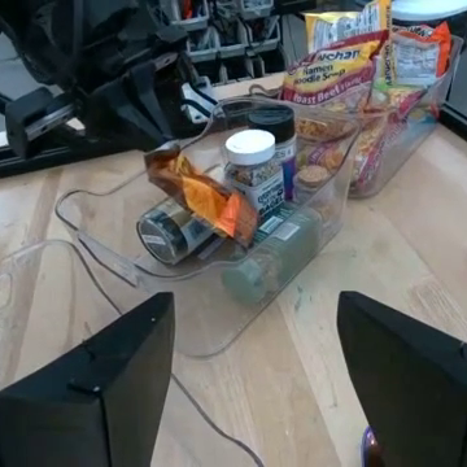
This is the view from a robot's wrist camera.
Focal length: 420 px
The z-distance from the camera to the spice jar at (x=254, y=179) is 14.5 inches.
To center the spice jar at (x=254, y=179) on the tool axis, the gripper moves 0.9 inches to the right and 1.1 inches down.
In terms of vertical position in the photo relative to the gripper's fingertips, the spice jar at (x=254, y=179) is further up.
